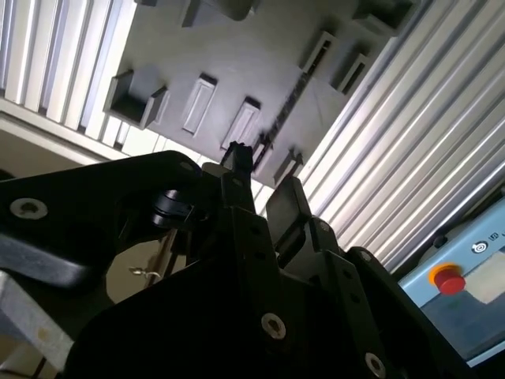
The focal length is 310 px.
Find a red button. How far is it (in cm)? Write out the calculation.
Location: (450, 282)
Edges: (443, 269), (455, 293)
Size in pixels = √((455 − 443)² + (293 − 269)²) = 27 px
Physical size ≈ 2.9 cm
Depth = focal length × physical size / size in pixels = 310 × 2.9 / 27 = 33.3 cm
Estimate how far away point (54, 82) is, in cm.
30.2
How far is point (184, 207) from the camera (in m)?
0.099
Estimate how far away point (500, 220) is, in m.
0.325
